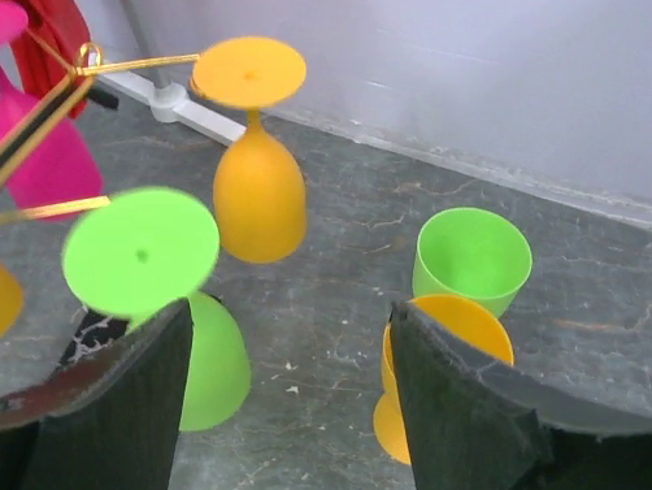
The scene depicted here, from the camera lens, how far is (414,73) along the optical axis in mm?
591

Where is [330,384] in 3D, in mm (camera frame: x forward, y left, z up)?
(491, -4, -135)

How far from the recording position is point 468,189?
64.4 centimetres

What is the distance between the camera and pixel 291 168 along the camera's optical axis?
0.404m

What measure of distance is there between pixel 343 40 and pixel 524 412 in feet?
1.937

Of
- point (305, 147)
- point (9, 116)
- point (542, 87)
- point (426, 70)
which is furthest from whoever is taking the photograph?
point (305, 147)

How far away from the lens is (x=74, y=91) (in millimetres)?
336

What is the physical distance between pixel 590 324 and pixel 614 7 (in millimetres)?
299

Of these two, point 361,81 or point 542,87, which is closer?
point 542,87

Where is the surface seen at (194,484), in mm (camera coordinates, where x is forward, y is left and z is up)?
(435, 117, -211)

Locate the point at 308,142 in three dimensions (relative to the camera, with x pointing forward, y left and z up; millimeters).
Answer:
(698, 25, 140)

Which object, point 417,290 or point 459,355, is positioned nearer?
point 459,355

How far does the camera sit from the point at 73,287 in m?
0.223

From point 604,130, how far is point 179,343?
559 millimetres

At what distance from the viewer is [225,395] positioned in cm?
33.7

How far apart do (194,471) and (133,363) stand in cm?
40.1

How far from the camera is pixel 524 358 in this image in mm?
507

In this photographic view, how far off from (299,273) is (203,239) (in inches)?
12.78

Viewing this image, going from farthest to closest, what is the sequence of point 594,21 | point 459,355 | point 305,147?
point 305,147 → point 594,21 → point 459,355

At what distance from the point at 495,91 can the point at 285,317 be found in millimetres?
336

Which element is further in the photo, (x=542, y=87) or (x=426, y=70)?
(x=426, y=70)

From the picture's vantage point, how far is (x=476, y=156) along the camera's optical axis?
25.35 inches

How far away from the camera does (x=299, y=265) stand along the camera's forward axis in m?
0.575
